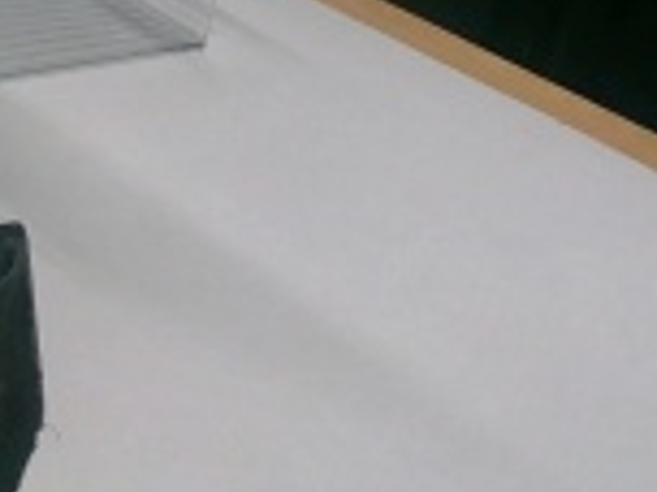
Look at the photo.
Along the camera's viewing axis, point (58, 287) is 290 millimeters out.
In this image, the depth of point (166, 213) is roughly 338 millimeters.
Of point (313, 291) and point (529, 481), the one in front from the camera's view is point (529, 481).
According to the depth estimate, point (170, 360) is 274 millimeters from the camera.
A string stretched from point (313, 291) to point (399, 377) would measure 46 millimeters.
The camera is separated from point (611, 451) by 284 millimeters.
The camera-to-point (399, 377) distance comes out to 291 millimeters.
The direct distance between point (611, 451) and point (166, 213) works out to 170 millimeters.
